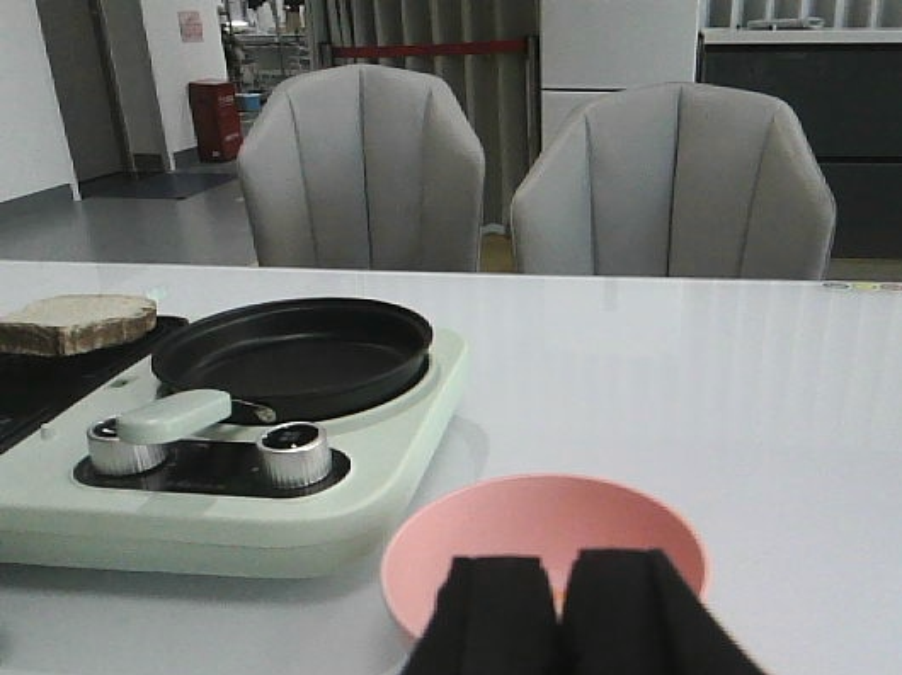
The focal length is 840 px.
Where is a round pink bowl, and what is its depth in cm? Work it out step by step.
Location: (550, 517)
Edges: (381, 569), (685, 523)
Span in pixels = √((685 − 381)² + (569 − 523)²) = 307 px
Physical span ≈ 13.0 cm
Depth = focal length × physical span ÷ span in pixels = 840 × 13.0 ÷ 307 = 35.6 cm
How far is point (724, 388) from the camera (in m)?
0.635
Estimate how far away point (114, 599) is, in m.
0.411
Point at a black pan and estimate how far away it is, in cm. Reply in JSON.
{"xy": [315, 357], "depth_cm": 54.6}
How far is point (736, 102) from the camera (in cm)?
129.4
